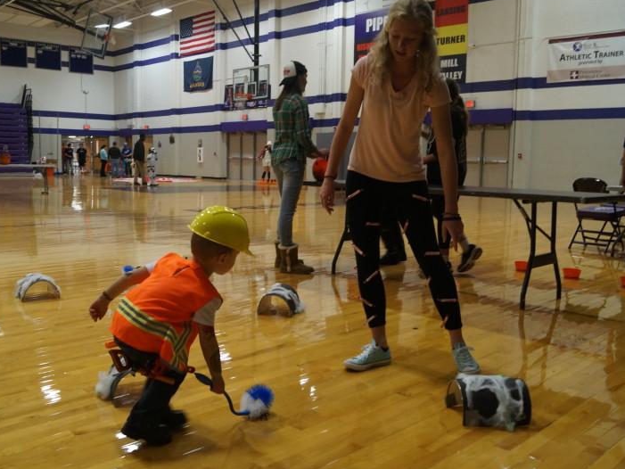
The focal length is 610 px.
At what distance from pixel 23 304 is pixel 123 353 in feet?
7.22

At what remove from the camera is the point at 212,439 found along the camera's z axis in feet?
6.77

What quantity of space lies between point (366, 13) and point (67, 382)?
19332 mm

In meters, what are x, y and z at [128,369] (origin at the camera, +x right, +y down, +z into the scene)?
(-0.66, 0.49, 2.18)

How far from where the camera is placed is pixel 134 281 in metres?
2.15

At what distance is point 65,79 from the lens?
30296mm

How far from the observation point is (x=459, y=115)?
4736 mm

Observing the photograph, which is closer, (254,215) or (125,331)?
(125,331)

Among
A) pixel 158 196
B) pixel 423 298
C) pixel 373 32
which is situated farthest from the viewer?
pixel 373 32

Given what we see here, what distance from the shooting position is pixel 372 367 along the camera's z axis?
2.80 metres

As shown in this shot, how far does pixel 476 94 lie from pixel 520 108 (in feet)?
4.58

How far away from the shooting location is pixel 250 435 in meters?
2.10

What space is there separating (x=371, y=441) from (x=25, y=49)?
31642 mm

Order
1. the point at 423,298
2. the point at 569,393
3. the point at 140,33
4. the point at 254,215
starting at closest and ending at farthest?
the point at 569,393 → the point at 423,298 → the point at 254,215 → the point at 140,33

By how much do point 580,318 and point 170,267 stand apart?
2.79 meters

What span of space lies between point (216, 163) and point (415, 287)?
22562 millimetres

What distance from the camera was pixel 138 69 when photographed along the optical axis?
30.1 m

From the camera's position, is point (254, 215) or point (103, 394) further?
point (254, 215)

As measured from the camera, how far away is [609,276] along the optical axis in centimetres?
529

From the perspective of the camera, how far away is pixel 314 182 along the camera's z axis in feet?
15.7

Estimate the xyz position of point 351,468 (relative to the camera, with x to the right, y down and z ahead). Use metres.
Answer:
(0.12, 0.72, 1.87)

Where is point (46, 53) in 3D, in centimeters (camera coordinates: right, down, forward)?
(-1298, -882, 2941)

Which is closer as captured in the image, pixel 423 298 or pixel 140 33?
pixel 423 298
